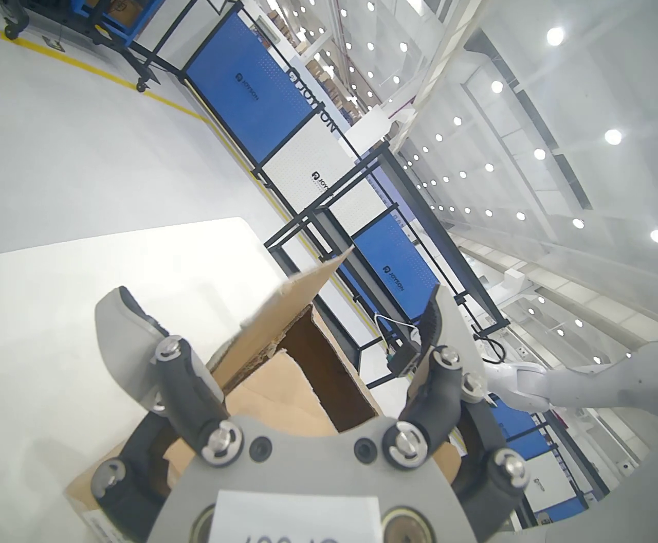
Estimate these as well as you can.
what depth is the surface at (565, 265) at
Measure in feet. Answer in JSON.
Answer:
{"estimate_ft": 15.1}
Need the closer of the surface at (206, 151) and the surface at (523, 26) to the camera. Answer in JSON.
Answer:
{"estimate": "surface at (206, 151)"}
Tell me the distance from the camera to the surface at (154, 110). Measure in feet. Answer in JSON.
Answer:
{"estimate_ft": 6.7}
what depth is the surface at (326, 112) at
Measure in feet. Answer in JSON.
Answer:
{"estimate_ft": 9.1}
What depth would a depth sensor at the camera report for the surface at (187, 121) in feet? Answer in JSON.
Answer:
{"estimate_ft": 8.0}
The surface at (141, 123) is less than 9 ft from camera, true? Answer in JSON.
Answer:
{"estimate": true}
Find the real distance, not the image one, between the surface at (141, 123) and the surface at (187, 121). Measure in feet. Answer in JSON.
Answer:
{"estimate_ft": 2.7}
